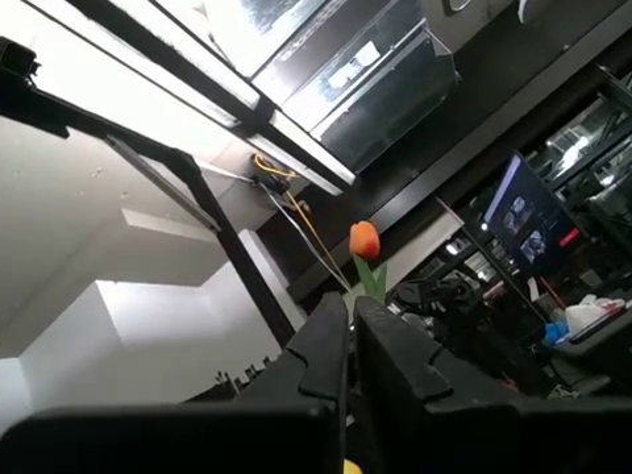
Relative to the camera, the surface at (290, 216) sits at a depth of 12.1 feet.
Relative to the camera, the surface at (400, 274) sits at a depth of 11.8 feet.
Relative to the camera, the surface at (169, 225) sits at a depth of 11.2 feet.
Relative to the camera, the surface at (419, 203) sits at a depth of 11.5 feet.
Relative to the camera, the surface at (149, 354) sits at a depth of 10.3 feet.
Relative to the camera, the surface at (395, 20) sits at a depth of 8.3 feet.
